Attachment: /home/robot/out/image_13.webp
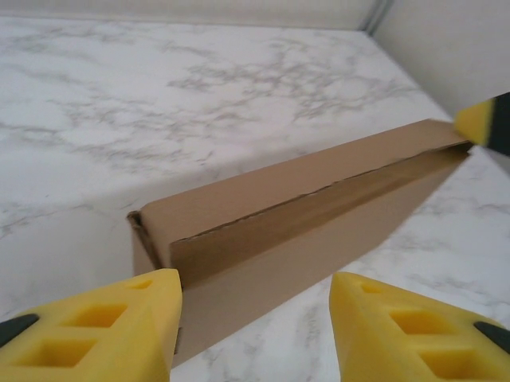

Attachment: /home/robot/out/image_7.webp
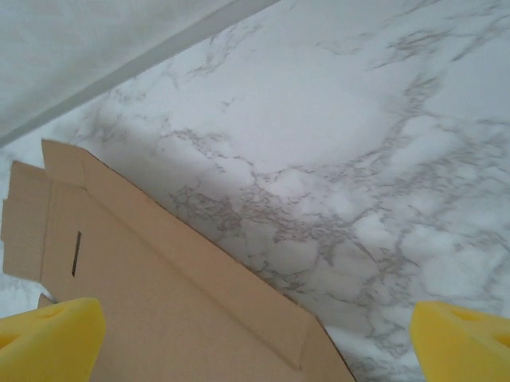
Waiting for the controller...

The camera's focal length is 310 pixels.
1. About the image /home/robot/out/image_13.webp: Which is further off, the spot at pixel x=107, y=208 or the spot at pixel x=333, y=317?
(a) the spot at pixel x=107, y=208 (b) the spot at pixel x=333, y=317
a
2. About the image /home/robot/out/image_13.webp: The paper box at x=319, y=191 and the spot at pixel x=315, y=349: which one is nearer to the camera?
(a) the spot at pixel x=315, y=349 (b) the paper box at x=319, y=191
b
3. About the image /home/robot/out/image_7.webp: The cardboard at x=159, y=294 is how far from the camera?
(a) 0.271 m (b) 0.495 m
a
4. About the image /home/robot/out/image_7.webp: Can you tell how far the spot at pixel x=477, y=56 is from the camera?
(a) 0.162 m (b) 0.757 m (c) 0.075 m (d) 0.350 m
a
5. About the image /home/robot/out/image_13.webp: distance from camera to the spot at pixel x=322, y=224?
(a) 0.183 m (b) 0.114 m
a
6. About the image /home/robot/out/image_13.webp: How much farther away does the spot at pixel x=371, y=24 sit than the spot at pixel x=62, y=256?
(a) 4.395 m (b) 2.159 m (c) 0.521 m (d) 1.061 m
c
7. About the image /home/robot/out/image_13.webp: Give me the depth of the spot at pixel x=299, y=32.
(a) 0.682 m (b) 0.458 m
a
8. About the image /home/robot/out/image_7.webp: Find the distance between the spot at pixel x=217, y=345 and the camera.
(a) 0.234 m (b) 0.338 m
a
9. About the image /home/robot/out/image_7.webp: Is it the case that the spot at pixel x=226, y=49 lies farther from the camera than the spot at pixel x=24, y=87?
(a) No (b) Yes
a
